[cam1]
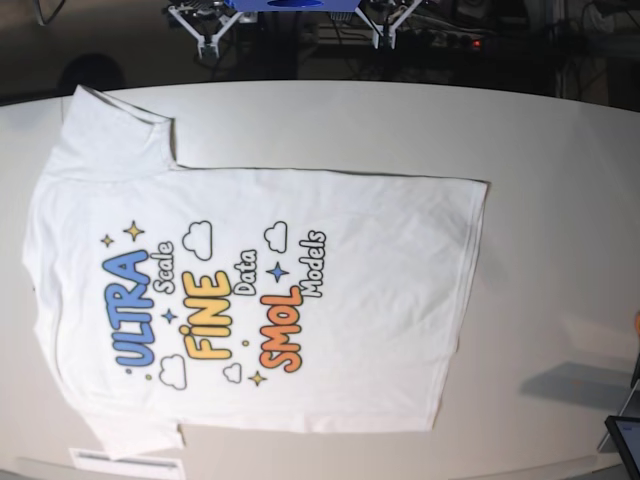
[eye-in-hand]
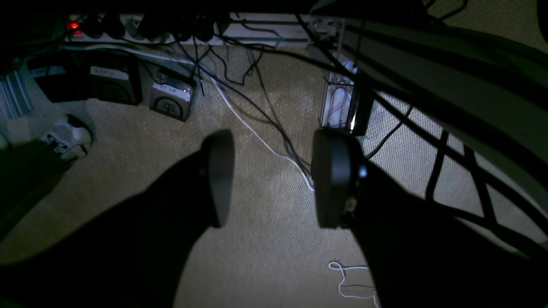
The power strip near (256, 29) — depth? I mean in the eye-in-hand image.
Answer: 46.4cm
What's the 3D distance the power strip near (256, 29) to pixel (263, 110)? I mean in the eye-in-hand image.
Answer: 23.2cm
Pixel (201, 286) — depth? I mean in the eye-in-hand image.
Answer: 107.3cm
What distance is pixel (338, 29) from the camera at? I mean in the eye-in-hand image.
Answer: 42.4cm
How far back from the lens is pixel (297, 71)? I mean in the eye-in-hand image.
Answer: 59.8cm
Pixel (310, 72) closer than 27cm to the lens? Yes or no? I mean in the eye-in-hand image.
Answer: no
